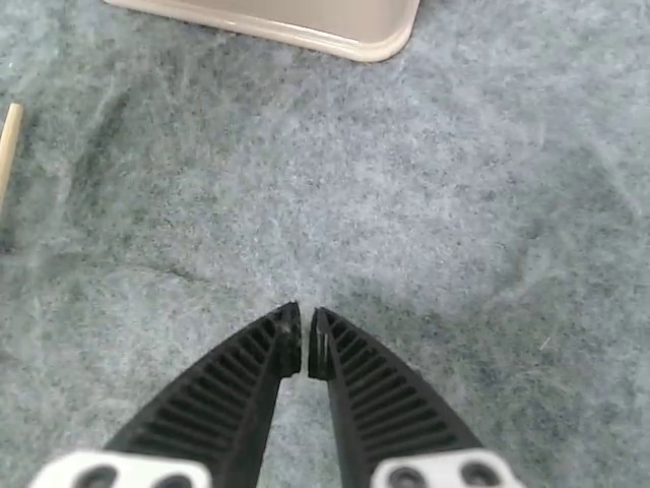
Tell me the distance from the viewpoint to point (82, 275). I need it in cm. Approx. 17cm
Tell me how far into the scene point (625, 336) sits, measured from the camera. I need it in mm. Approx. 149mm
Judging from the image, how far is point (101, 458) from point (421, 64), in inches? Approx. 7in
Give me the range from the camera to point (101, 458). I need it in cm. Approx. 7cm
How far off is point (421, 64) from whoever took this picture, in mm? Approx. 185mm
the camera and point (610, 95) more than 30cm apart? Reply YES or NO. NO
